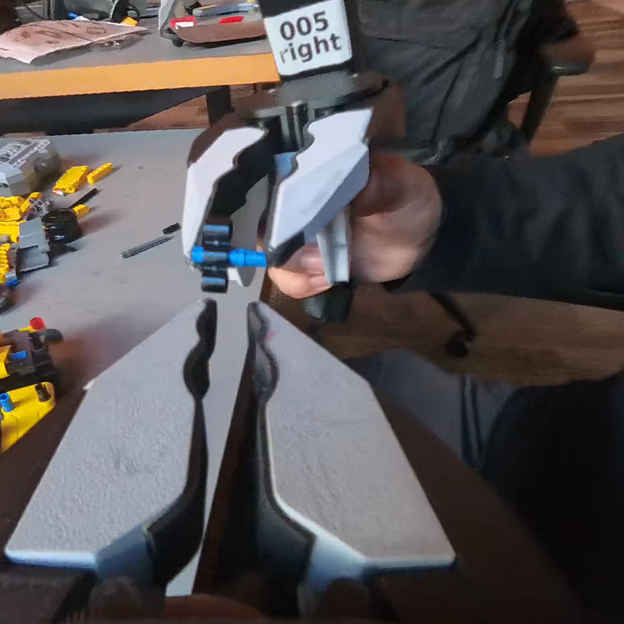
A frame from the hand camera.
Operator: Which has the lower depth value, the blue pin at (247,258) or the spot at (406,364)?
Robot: The blue pin at (247,258) is closer.
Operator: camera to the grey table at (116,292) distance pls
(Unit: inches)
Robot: The depth is 12.5 in.
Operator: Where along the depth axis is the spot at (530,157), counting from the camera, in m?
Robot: I'd say 0.325 m.
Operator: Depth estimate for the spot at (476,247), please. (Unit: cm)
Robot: The camera is 30.6 cm from the spot at (476,247).
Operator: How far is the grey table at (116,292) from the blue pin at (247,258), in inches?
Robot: About 8.5 in apart.
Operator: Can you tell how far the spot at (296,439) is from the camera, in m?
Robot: The spot at (296,439) sits about 0.082 m away.
